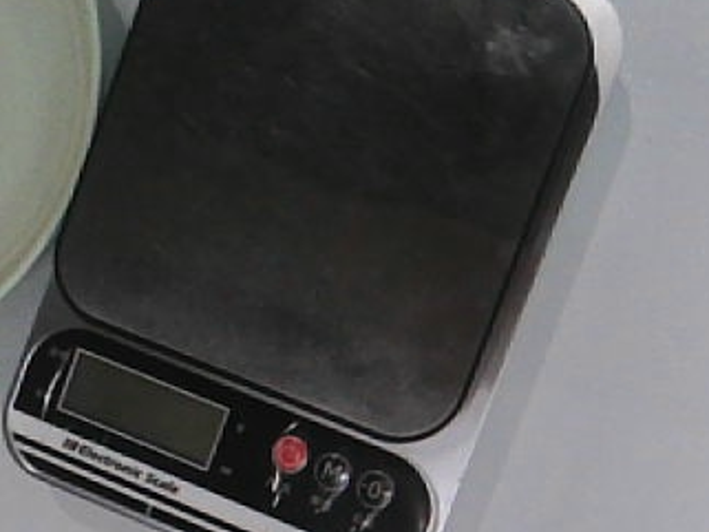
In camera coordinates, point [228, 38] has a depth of 34.0 centimeters.
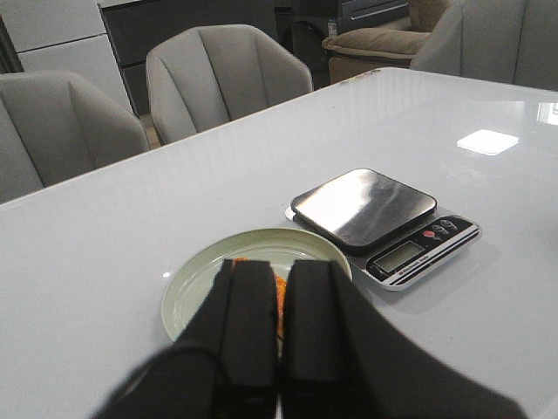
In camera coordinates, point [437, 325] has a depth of 40.0 centimeters.
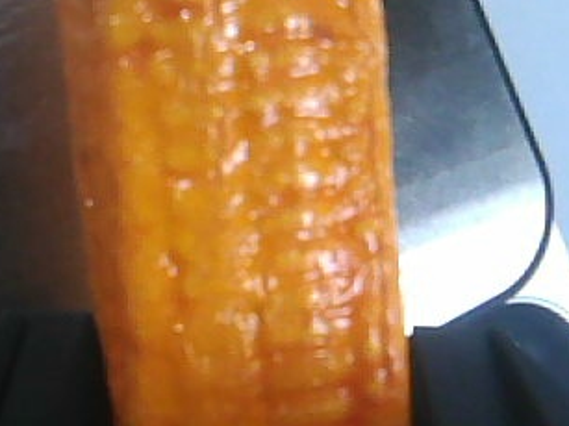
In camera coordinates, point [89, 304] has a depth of 15.1 centimeters.
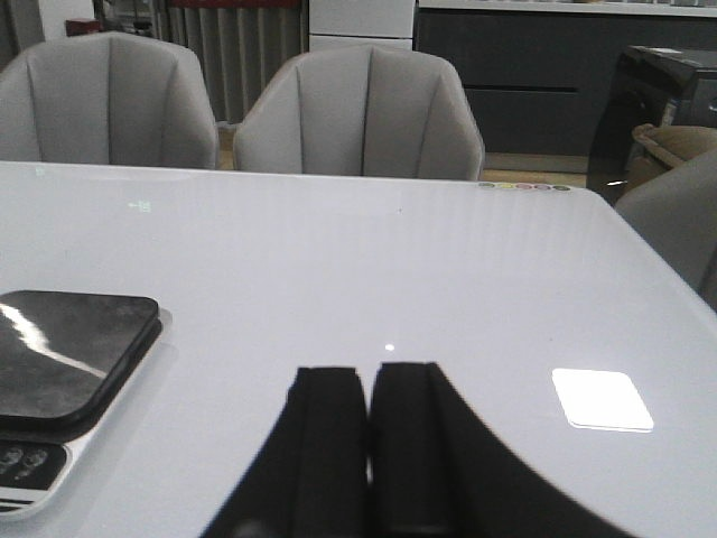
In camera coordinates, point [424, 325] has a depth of 49.4 centimeters.
